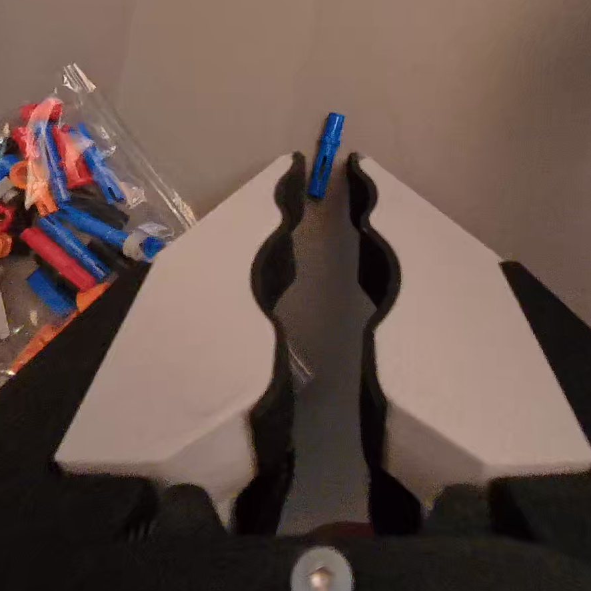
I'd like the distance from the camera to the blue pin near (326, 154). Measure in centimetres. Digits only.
14.6
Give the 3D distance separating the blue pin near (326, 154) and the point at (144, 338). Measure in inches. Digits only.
3.3
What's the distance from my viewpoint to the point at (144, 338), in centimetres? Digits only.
8.3
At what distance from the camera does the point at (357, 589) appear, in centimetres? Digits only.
5.5
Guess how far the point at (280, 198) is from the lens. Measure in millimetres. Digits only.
113
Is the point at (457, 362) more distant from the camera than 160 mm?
No
